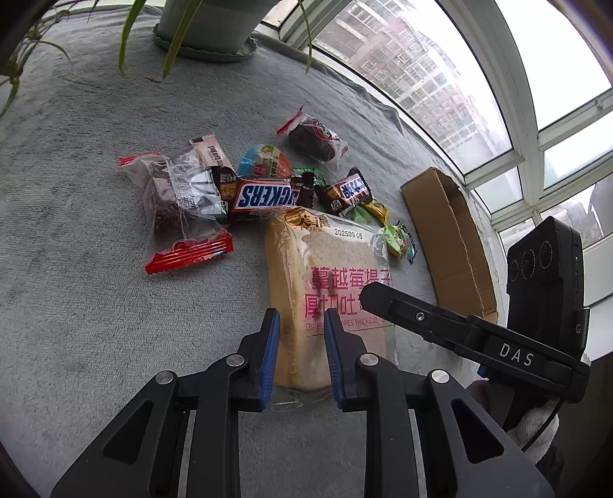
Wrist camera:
Say whether the spot at column 456, row 81 sits closer to the lens than the brown chocolate bar at column 264, row 196 does. Format: JSON

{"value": false}

How far is the spot at column 143, row 84 to the brown chocolate bar at column 264, row 196, in centimetres? Format: JSON

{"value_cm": 17.0}

Camera-to-spot at column 174, row 122 range, in centimetres? Format: JSON

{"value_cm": 14.6}

Give the depth of the spot at column 350, row 319 relative to the camera. In centimetres, please. Format: JSON

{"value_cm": 13.8}

Check whether the spot at column 213, row 151 lies at a greater depth than the spot at column 117, row 302. Format: JSON

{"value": true}

